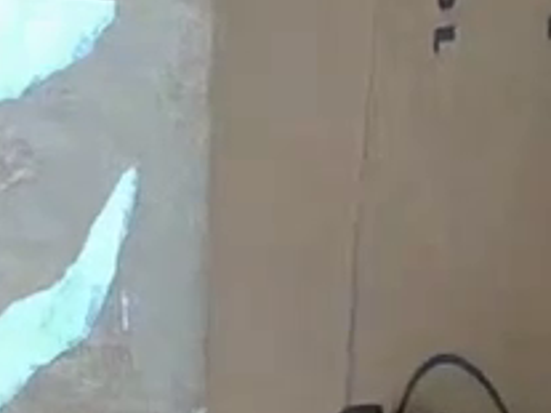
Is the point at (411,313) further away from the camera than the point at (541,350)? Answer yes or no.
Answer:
Yes.
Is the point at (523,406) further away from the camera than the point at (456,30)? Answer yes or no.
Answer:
No.
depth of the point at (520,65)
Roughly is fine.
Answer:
0.08 m.
